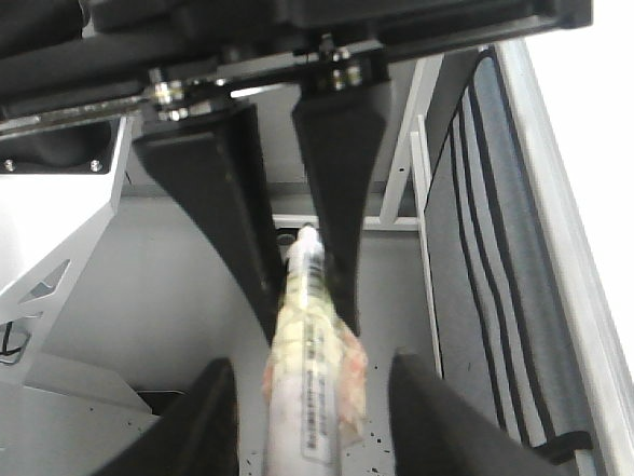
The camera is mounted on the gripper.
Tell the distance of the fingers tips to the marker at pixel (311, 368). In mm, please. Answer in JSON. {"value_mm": 13}
